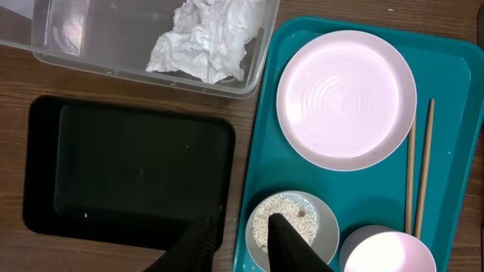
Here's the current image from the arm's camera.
Tell me whether the shallow black tray at x=128, y=167 needs to go down or up in the image to reach the bowl at x=325, y=244. down
Given the round pale pink plate at x=346, y=91, is the shallow black tray at x=128, y=167 down or up from it in the picture? down
Toward the round pale pink plate at x=346, y=91: must the shallow black tray at x=128, y=167 shift left or right in the frame? right
Someone wants to drag the bowl at x=325, y=244 to the shallow black tray at x=128, y=167. Do they drag it right or left in the picture? left
Would the round pale pink plate at x=346, y=91 be narrow enough to fit between fingers spread 30 centimeters apart? Write 1 for yes and 0 for no. 1
Is the shallow black tray at x=128, y=167 wider than what fits between fingers that open to 40 centimeters? Write 1 for yes and 0 for no. 0
